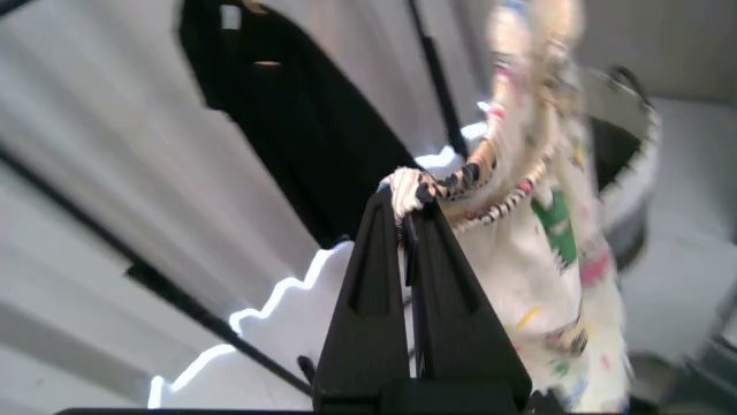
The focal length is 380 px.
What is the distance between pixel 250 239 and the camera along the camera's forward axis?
49.92 inches

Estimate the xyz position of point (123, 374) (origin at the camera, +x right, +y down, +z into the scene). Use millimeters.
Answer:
(-782, 521, 1188)

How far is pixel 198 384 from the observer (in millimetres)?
1317

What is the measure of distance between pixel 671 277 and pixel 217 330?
44.81 inches

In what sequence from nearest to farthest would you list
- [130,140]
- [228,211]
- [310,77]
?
1. [310,77]
2. [130,140]
3. [228,211]

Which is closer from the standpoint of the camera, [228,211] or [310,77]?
[310,77]

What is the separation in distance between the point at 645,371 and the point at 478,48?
1273mm

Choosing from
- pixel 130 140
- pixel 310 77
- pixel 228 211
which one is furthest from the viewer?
pixel 228 211

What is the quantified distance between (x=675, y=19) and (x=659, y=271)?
0.882 metres

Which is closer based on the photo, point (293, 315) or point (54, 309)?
point (54, 309)

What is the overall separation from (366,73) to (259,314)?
0.939 m

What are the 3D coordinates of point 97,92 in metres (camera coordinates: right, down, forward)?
(-0.650, -0.284, 0.887)

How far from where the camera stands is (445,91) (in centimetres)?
85.9

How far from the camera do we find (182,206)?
1.106 metres

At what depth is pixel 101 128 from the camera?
920 mm

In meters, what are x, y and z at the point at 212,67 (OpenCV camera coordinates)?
(-0.293, -0.271, 0.701)

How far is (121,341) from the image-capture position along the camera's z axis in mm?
1143

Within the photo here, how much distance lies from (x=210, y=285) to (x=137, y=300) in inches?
8.48

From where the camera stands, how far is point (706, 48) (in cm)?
124.3

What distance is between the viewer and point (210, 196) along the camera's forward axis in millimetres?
1139

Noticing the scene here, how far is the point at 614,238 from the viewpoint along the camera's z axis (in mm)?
853

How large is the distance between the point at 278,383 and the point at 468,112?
50.19 inches

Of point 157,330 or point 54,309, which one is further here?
point 157,330
